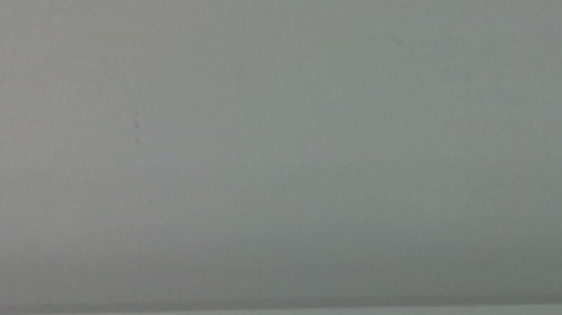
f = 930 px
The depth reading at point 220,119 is 65 cm.
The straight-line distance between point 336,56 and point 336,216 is 11 cm.
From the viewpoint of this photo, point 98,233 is 68 cm away.
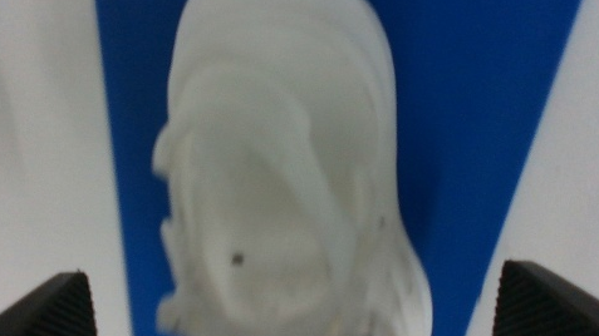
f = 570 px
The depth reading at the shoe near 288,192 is 13 cm.
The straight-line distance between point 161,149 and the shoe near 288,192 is 3 cm.
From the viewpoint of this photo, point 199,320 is 14 cm away.
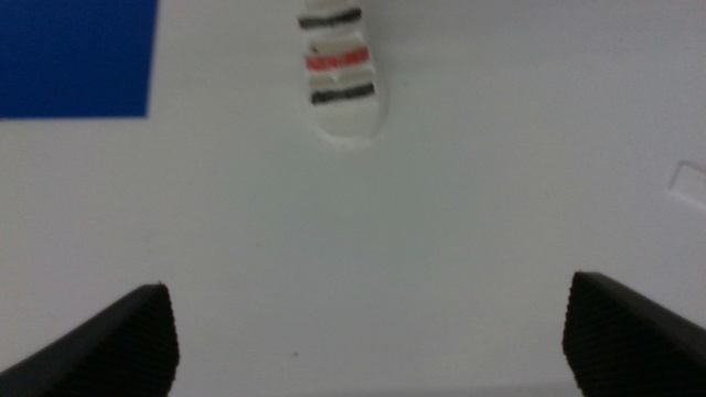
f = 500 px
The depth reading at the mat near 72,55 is 36 cm.
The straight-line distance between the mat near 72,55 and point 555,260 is 36 cm.
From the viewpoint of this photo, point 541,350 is 31 cm away.
